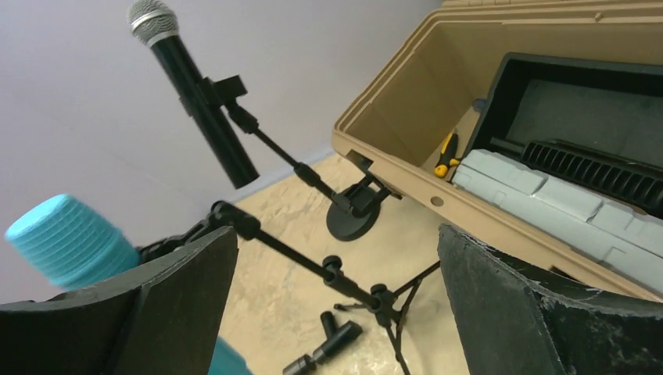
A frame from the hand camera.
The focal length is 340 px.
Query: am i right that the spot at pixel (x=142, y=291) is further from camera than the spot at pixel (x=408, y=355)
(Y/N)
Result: N
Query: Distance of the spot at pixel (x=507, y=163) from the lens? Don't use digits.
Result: eleven inches
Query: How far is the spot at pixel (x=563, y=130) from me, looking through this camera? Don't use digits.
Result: fifteen inches
